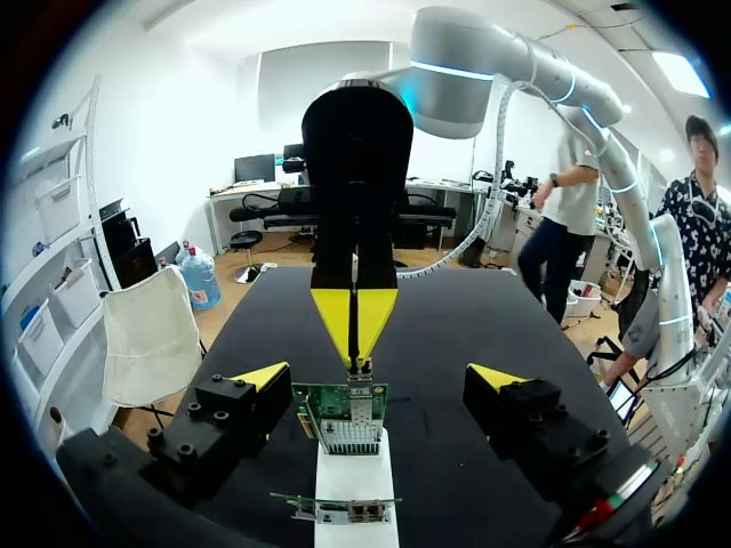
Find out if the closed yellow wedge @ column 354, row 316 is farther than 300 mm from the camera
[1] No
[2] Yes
1
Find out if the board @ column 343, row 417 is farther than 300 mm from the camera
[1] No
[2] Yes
1
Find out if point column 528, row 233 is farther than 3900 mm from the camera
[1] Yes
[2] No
2
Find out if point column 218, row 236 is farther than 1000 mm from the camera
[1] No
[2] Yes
2
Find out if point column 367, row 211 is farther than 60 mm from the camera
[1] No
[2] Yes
2
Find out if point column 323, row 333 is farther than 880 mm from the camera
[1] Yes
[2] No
2
